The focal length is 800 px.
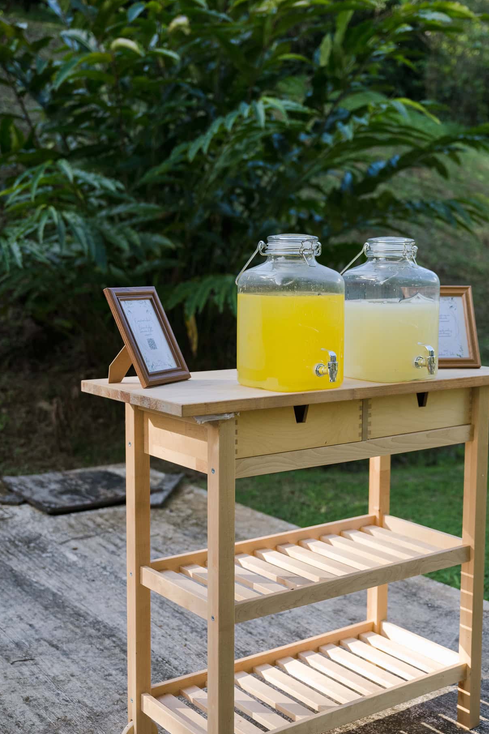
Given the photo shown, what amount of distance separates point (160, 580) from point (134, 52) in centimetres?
268

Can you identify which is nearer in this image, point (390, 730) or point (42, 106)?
point (390, 730)

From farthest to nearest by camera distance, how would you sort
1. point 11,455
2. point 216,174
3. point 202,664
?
point 11,455 → point 216,174 → point 202,664

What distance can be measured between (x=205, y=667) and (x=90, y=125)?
2.86 m

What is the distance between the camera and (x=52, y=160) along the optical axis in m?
3.82

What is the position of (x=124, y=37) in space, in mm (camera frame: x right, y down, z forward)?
(-602, -1654, 3979)

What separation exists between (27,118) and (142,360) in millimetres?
2897

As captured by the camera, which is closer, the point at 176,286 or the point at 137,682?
the point at 137,682

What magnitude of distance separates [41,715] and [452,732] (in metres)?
0.98

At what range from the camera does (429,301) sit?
5.64 ft

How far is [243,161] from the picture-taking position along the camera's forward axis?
153 inches

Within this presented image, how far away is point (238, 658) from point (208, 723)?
0.60 m

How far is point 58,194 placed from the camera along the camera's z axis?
12.4ft

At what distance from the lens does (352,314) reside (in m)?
1.72

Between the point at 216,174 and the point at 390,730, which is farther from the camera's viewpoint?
the point at 216,174

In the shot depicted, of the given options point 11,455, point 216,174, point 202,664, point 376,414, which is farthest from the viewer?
point 11,455

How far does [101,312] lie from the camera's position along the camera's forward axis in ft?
14.8

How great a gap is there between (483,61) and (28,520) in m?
9.31

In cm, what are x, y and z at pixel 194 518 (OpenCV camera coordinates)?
(-22, 66, 347)

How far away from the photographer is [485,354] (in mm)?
6430

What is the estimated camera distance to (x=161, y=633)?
2.40m

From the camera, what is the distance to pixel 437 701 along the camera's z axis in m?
2.05

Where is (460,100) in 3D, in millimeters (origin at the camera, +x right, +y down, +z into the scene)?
(2804, -3468, 10262)
